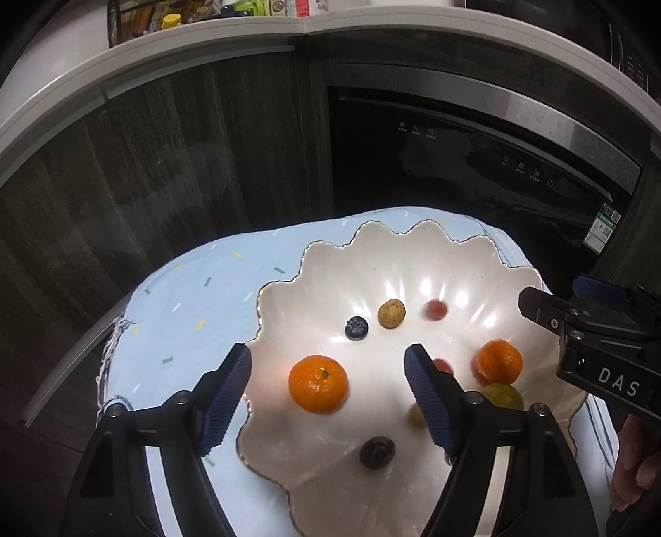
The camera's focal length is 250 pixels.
camera range to the spot at 426,395: 83 mm
the spot at 388,184 or the spot at 231,263 in front: The spot at 231,263
distance from camera to the spot at 151,462: 148 mm
